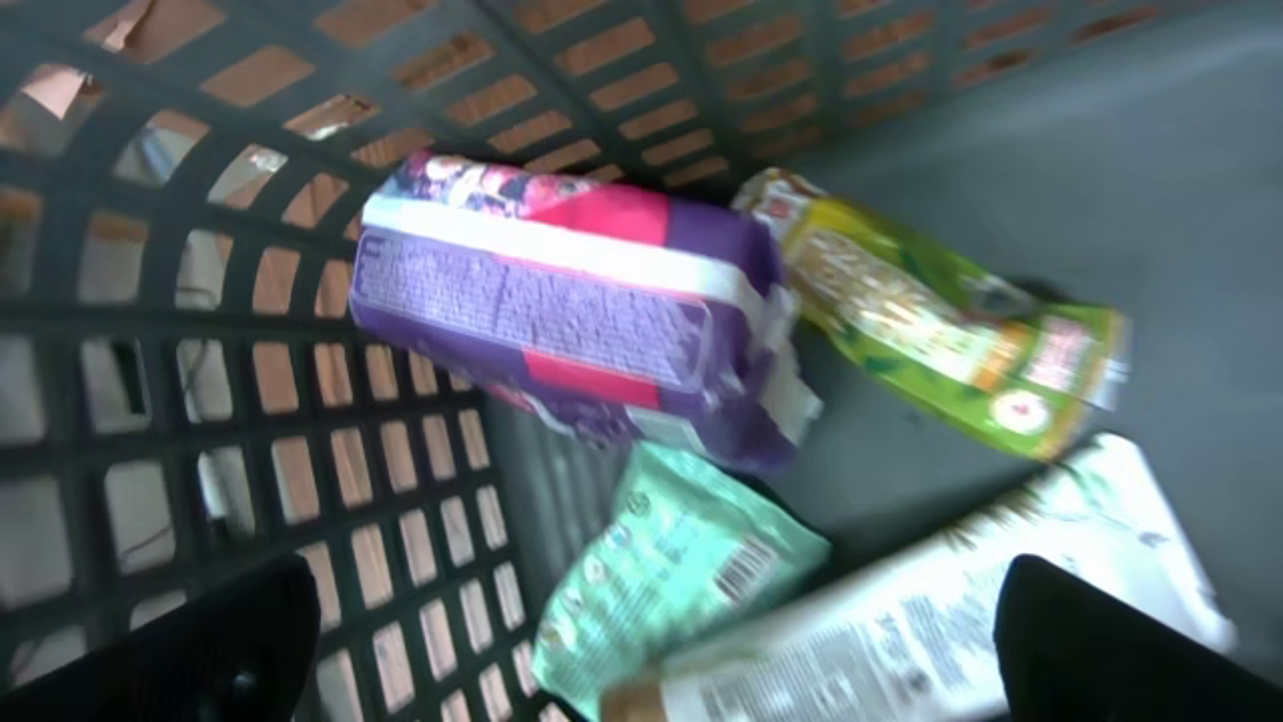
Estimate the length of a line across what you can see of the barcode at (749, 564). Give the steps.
Physical size ≈ 2.6 cm
Edge pixels: (725, 597), (765, 544)
Apparent size = √((765 − 725)² + (597 − 544)²) = 66 px
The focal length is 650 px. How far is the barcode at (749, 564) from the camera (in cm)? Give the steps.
Distance = focal length × physical size ÷ apparent size = 650 × 2.6 ÷ 66 = 25.6 cm
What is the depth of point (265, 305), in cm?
20.8
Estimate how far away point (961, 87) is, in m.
0.23
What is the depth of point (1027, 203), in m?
0.24
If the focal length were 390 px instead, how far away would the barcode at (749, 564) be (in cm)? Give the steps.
Distance = focal length × physical size ÷ apparent size = 390 × 2.6 ÷ 66 = 15.4 cm
